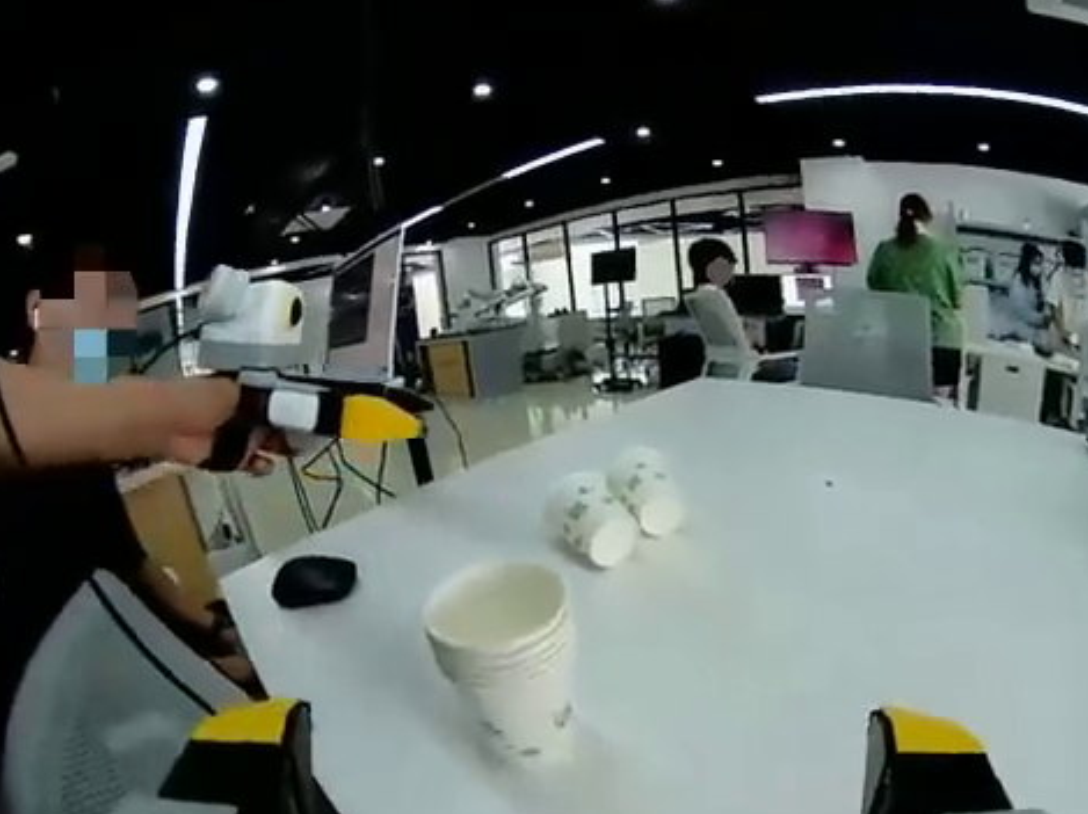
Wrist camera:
Which way, right or left, should the view swing so the shot moves off the paper cup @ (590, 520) and onto the black mouse?
left
As a shutter curtain closes across the frame starting from the left, which is hidden last, the paper cup or the black mouse?
the paper cup
